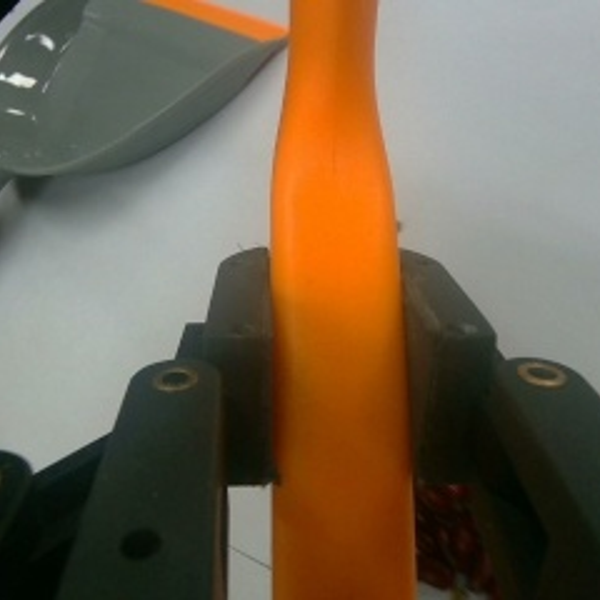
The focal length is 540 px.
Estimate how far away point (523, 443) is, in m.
0.06
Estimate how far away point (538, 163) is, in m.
0.20
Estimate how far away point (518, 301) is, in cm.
18.5
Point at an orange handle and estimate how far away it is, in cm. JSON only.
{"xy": [343, 553], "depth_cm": 8.0}
